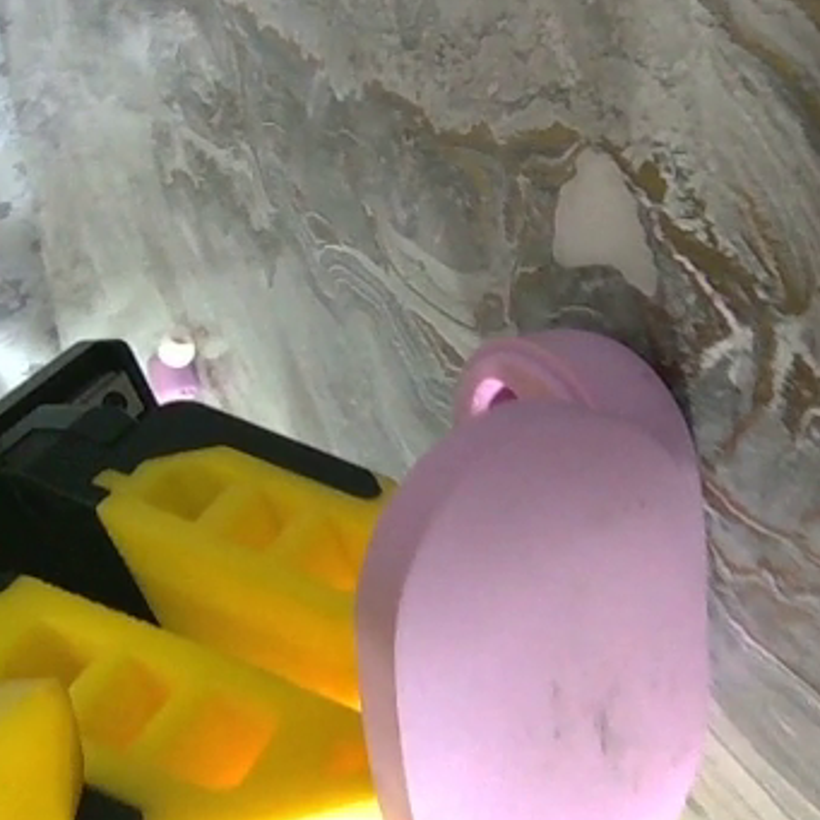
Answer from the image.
Given the wrist camera frame, should the end effector be moved up or down to point directly at the lid seen at (527, 578)? Reply in plain English.

Up in the wrist-cam view.

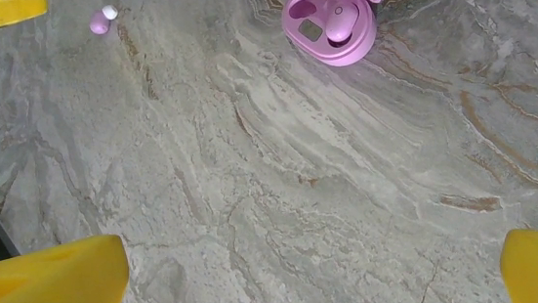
Given the wrist camera frame, should the end effector be moved up or down to point directly at the pink charging case seen at (334, 14)? Reply in plain English.

Up in the wrist-cam view.

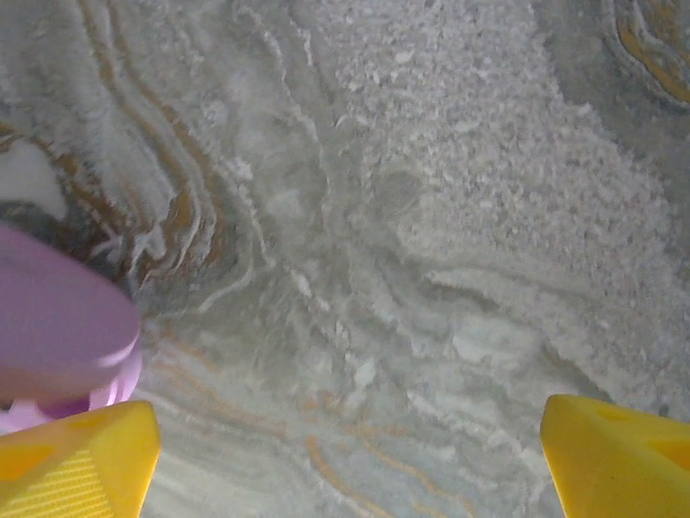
Given the wrist camera frame, should the end effector be moved up or down to point directly at the pink lid seen at (54, 325)? Reply in plain English.

Up in the wrist-cam view.

